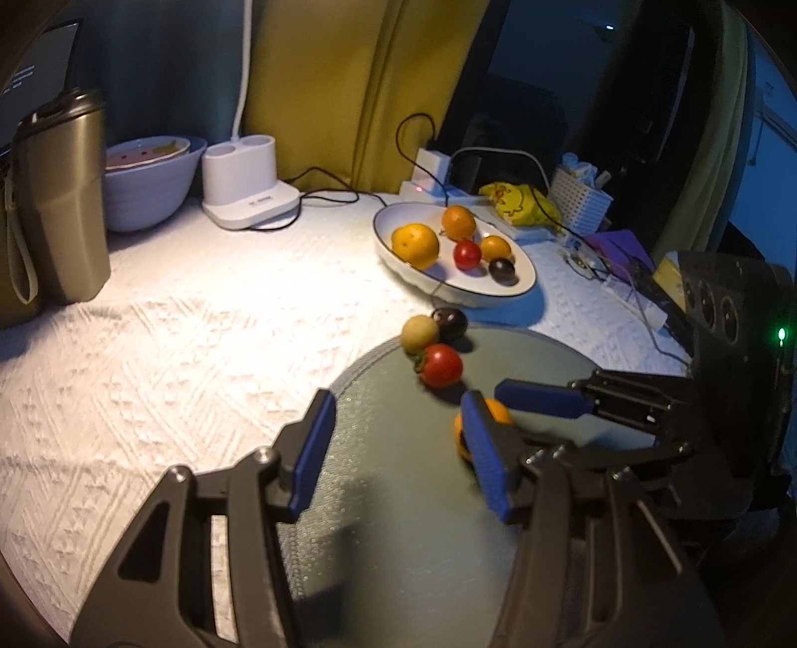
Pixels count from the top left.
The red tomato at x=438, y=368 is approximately twenty-eight millimetres in width.
